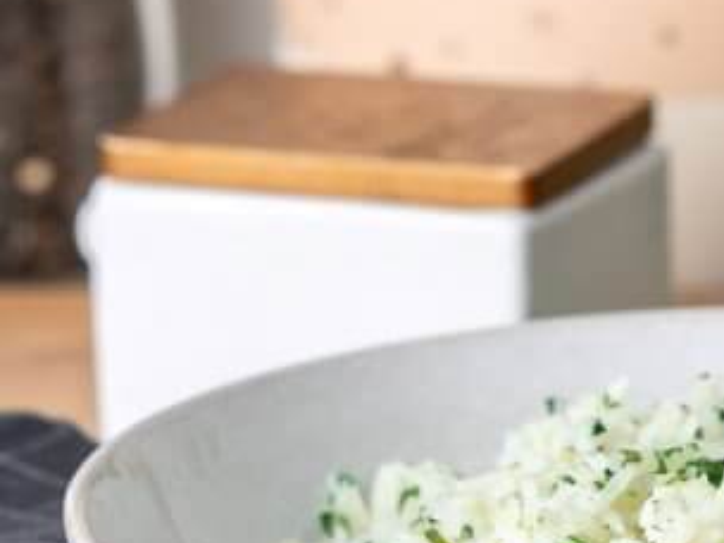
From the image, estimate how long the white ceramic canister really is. about 10.7 centimetres
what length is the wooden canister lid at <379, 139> about 9.9 centimetres
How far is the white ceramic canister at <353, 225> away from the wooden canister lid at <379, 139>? about 1.9 centimetres
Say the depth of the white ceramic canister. about 112.5 centimetres
